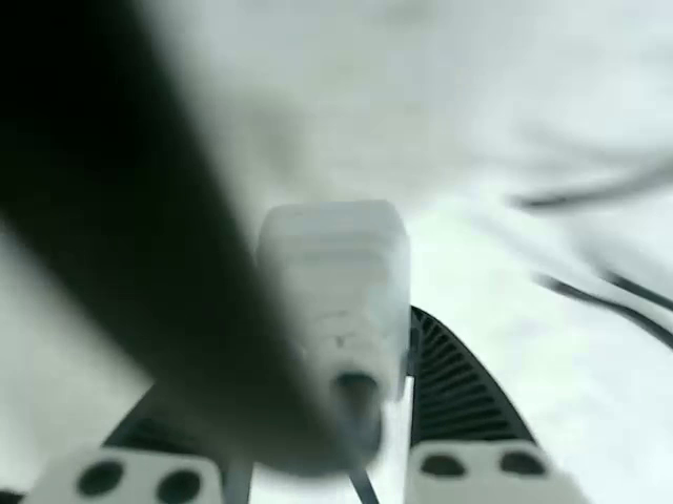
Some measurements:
> Which is nearer to the camera, would you say: pixel (530, 172) or pixel (583, 323)? Reply in plain English.
Should be pixel (530, 172).
> what depth is pixel (446, 258) at
Roughly is fine. Reply in plain English.
The camera is 165 mm from pixel (446, 258).
> which is deeper pixel (81, 419) or pixel (585, 290)
Reply in plain English.
It's pixel (81, 419).
> Looking at this photo, what's the depth of pixel (512, 374)? Roughly is fine. Reply in plain English.
Pixel (512, 374) sits about 187 mm away.
> Can you tell how far pixel (494, 435) is from the camera? Roughly is fine. Reply in plain English.
That's 82 mm.
> Checking: how far is pixel (81, 419) from pixel (585, 290)? Roughly is fine. Reply in plain English.
approx 208 mm
> What's the as-the-crow-flies distance from pixel (530, 172) to pixel (446, 258)? Roughly is fine. Reply in plain English.
The distance is about 38 mm.
